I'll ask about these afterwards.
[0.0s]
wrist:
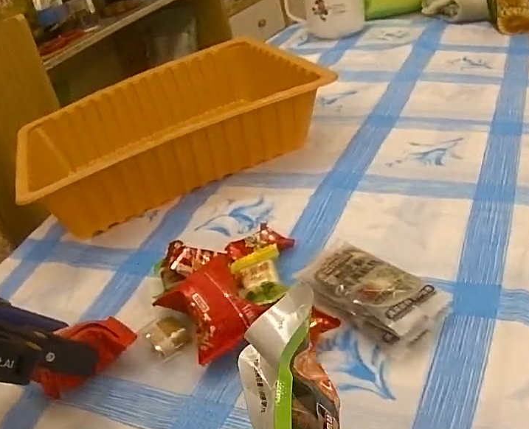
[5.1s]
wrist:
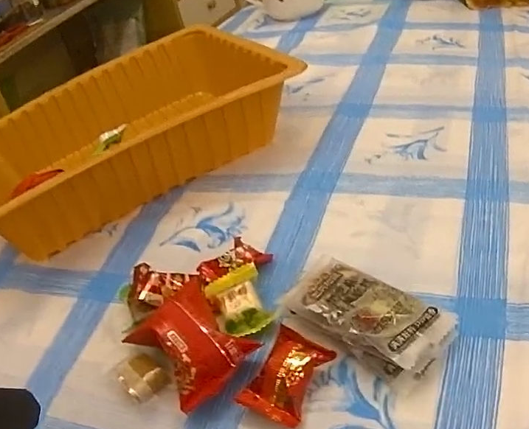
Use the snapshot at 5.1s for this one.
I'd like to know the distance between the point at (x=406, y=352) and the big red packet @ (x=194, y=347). It comes to 0.101 m.
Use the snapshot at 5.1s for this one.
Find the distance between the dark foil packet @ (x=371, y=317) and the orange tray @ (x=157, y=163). Close to 0.215 m.
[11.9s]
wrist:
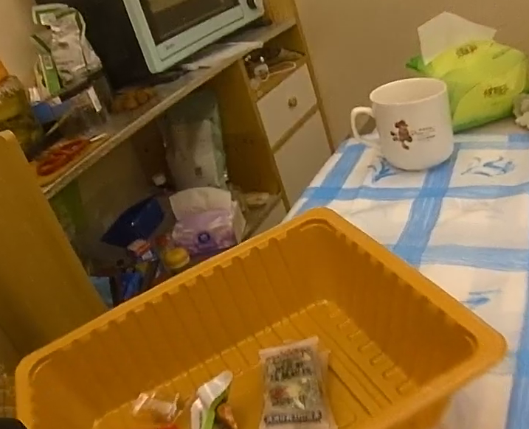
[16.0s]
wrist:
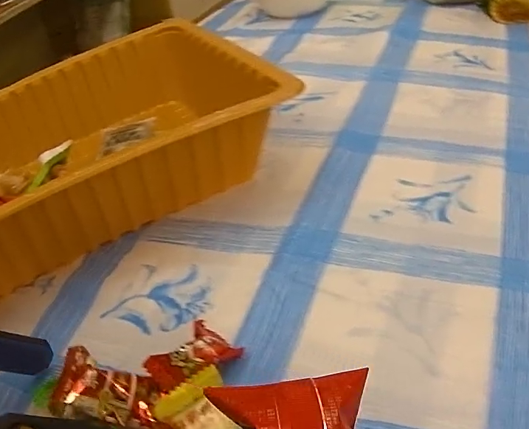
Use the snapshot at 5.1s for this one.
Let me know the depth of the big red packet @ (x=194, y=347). 0.260 m from the camera.
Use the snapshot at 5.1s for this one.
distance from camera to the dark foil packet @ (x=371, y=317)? It's roughly 0.256 m from the lens.
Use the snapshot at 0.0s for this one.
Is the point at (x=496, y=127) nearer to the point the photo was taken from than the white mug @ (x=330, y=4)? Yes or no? yes
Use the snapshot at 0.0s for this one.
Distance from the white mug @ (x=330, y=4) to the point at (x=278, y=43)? My estimate is 0.109 m.
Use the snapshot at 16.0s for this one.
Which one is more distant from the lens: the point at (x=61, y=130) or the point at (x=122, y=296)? Probably the point at (x=61, y=130).
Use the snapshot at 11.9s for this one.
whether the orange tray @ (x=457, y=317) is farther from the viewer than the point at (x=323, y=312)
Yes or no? no
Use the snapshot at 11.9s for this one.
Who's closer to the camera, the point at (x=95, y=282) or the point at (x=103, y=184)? That's the point at (x=95, y=282).
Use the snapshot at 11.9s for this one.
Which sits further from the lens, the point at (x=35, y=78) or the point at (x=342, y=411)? The point at (x=35, y=78), it's more distant.
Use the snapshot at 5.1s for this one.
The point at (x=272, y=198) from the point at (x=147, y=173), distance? roughly 0.096 m
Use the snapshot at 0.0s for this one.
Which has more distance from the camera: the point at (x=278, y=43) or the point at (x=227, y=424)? The point at (x=278, y=43) is the more distant one.
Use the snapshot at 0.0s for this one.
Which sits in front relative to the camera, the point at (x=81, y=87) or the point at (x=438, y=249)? The point at (x=438, y=249), by the look of it.
